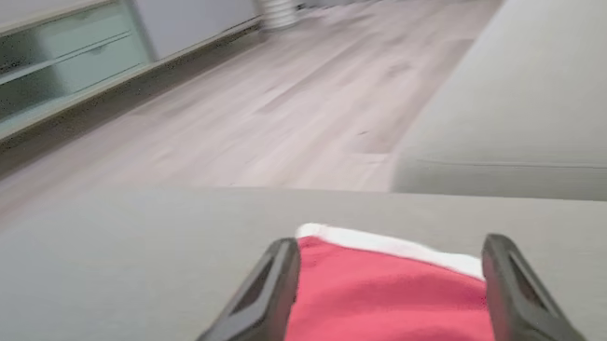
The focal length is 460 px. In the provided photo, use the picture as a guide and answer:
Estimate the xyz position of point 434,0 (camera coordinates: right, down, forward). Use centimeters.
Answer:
(93.9, -121.8, 329.4)

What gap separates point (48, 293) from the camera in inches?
17.11

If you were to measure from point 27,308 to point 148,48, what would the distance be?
2.203 metres

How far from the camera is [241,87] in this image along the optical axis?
2.349 metres

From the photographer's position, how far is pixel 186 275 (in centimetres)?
39.7

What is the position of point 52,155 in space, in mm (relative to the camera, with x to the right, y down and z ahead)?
(-1024, -55, 2103)

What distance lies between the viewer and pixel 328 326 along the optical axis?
24.0 cm

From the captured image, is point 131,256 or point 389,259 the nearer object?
point 389,259

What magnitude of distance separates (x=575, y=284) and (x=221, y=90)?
2.213m

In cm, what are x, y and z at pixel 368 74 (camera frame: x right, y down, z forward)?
(29.5, -43.2, 209.4)

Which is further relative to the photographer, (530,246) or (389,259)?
(530,246)

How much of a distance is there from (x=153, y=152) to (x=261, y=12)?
1664mm

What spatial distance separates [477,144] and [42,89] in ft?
6.907

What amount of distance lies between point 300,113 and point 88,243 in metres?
1.383

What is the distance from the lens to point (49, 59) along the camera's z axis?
207.1 centimetres

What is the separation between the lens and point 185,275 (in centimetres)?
39.8

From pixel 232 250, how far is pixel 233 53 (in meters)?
2.782

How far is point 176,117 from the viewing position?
2.134 meters

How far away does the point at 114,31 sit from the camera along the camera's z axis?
2290 millimetres

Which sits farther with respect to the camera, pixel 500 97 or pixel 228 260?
pixel 500 97

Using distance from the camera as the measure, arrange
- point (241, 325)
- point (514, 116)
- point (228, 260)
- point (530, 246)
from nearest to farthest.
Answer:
point (241, 325), point (530, 246), point (228, 260), point (514, 116)

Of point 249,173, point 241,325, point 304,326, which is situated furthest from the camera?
point 249,173

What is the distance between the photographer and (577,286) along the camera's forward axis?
0.267 meters
